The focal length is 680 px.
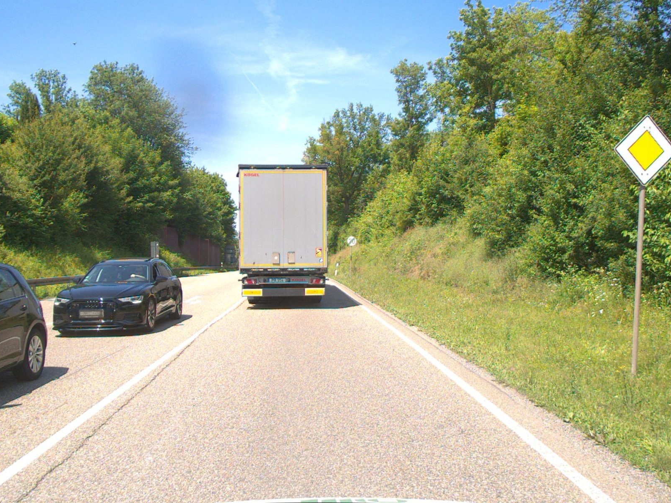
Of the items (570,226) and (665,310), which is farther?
(570,226)

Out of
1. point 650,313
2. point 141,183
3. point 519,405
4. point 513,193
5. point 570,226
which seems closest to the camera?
point 519,405

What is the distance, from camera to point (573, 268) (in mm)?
17246

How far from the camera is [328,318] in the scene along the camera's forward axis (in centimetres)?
1595

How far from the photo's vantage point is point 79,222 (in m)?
45.1

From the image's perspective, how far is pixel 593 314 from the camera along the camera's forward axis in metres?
13.4

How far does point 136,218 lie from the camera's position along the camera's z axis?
55287mm

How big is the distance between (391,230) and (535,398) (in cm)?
3696

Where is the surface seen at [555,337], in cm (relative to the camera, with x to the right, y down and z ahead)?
(376, 140, 1170)

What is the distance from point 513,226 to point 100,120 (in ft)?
176

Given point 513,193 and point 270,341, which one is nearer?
point 270,341

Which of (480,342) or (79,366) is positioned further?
(480,342)

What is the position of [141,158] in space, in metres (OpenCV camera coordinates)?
(-16.01, -7.32, 55.54)

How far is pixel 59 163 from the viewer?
39174mm

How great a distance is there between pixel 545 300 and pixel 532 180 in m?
6.23

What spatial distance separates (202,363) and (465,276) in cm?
1467

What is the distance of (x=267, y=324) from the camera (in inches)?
580

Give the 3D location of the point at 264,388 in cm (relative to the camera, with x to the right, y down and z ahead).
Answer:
(-78, 144, 743)

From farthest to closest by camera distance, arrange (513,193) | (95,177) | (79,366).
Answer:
1. (95,177)
2. (513,193)
3. (79,366)

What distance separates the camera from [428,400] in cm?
683

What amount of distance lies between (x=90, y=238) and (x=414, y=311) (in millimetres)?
35425

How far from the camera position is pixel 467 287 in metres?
21.7

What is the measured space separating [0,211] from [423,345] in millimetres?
29037
